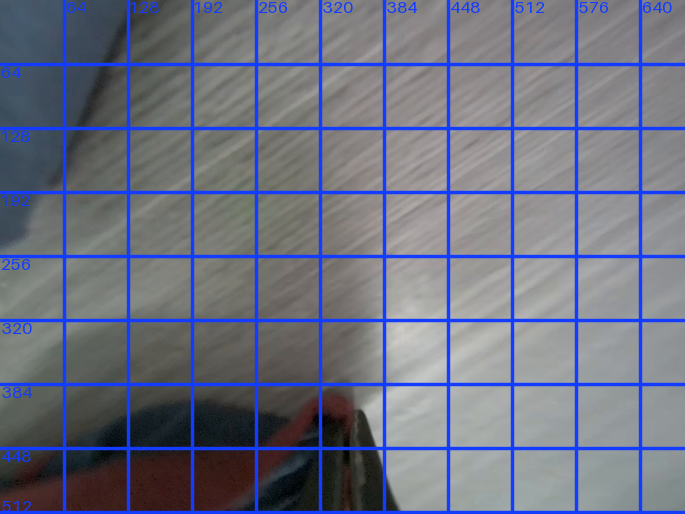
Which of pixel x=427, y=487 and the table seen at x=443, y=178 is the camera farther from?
pixel x=427, y=487
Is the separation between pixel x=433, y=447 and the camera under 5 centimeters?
no
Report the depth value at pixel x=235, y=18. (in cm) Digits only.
6.5
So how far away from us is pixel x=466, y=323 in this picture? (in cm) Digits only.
9.3
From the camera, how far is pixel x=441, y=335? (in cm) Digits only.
9.3
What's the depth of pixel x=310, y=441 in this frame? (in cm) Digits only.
9.3
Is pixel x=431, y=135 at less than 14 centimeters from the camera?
yes
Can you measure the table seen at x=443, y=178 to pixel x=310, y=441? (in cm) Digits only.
8.6
